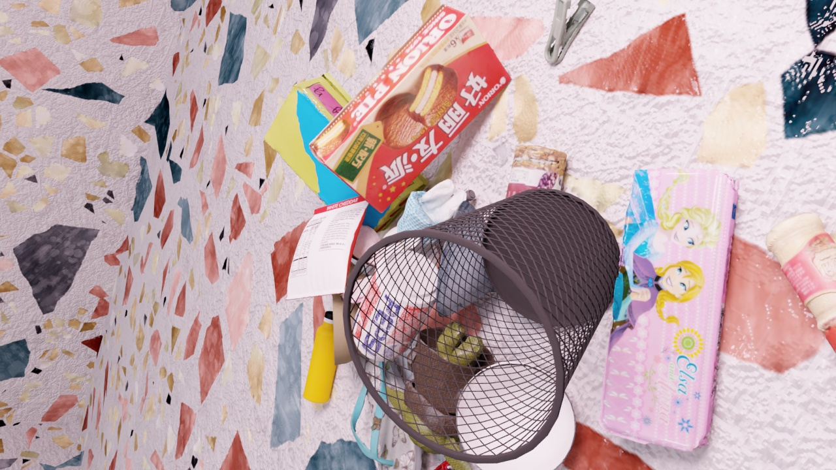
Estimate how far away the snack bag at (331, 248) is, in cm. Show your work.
Edge pixels: (365, 201), (287, 299)
Actual span ≈ 16.8 cm
Span in pixels = √((365 - 287)² + (299 - 201)²) = 125 px
Focal length ≈ 600 px
Distance from the camera = focal length × actual span / span in pixels = 600 × 16.8 / 125 = 80.6 cm
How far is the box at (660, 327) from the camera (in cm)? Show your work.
Edge pixels: (684, 170), (651, 443)
Actual span ≈ 23.4 cm
Span in pixels = √((684 - 651)² + (443 - 170)²) = 275 px
Distance from the camera = focal length × actual span / span in pixels = 600 × 23.4 / 275 = 51.1 cm
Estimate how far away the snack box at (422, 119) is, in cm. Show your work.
Edge pixels: (482, 35), (341, 179)
Actual span ≈ 24.4 cm
Span in pixels = √((482 - 341)² + (179 - 35)²) = 202 px
Distance from the camera = focal length × actual span / span in pixels = 600 × 24.4 / 202 = 72.5 cm
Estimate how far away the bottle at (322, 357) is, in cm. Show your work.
Edge pixels: (332, 312), (314, 403)
Actual span ≈ 14.9 cm
Span in pixels = √((332 - 314)² + (403 - 312)²) = 93 px
Distance from the camera = focal length × actual span / span in pixels = 600 × 14.9 / 93 = 96.1 cm
